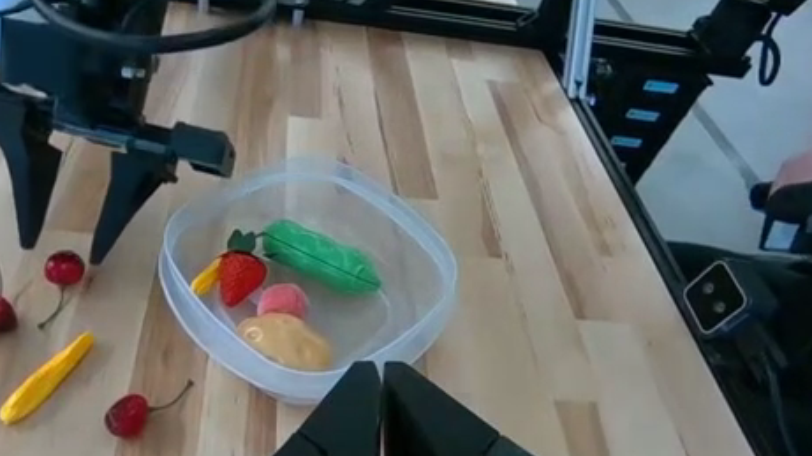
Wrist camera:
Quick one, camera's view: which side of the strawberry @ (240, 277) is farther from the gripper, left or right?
left
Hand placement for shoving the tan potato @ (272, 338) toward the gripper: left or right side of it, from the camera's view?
left
